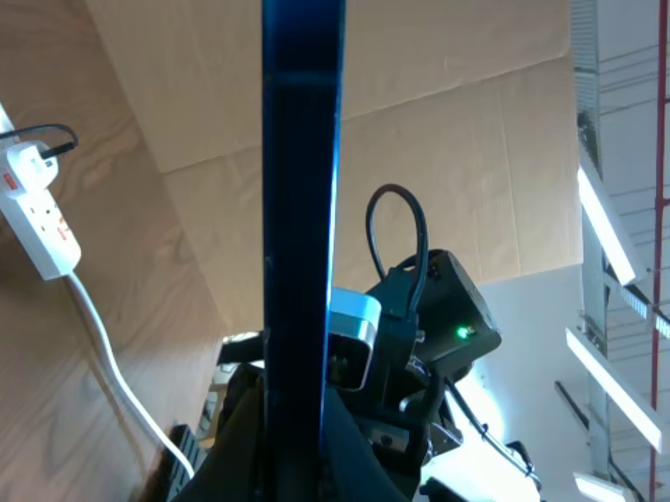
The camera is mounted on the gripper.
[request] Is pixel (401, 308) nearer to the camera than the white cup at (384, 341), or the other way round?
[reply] This photo doesn't show any white cup.
